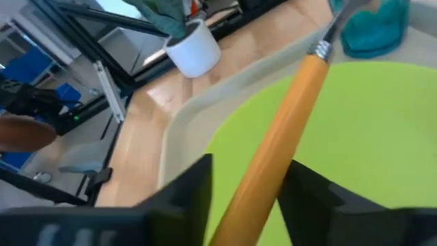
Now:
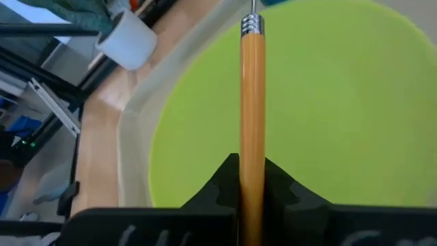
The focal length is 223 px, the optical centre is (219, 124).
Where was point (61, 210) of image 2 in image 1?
[89, 191]
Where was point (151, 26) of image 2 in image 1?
[218, 41]
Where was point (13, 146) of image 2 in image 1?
[61, 115]
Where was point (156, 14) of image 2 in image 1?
[225, 30]
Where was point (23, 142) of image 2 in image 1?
[70, 114]
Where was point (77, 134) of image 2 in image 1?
[120, 121]
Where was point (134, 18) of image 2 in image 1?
[206, 30]
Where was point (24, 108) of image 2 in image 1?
[69, 77]
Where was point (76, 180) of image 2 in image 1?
[109, 166]
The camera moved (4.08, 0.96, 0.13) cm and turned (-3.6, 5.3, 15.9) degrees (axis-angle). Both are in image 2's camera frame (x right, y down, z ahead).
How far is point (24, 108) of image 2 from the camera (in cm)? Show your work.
In image 1: (69, 77)
Lens distortion: small
Corrected for the turn = (69, 77) rotated by (3.6, -5.3, -15.9) degrees = (25, 108)
Parallax in x = 25 - 24 = 1 px, too small to triangulate
Depth ≈ 307.0 cm
